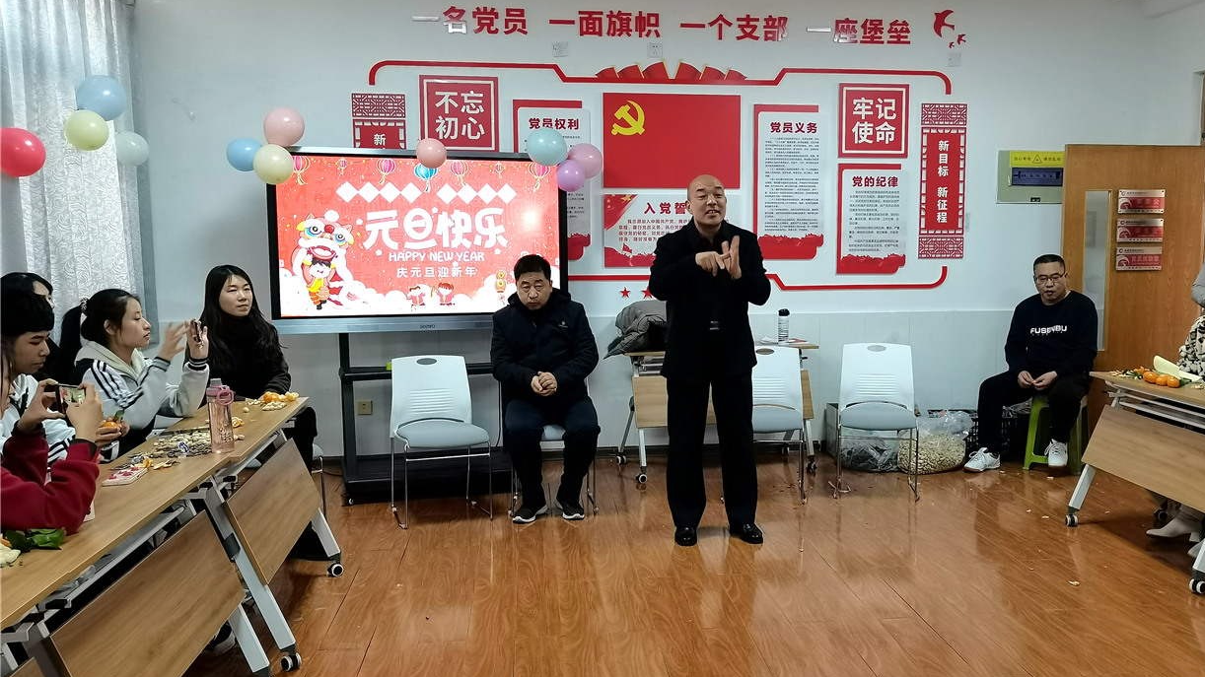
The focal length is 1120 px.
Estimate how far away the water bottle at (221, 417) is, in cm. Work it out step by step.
Endpoints: (218, 380), (218, 453)
Physical span: about 23.4 cm
Apparent span = 453 - 380 = 73 px
Distance = focal length * physical span / apparent span = 1120 * 23.4 / 73 = 359.0 cm
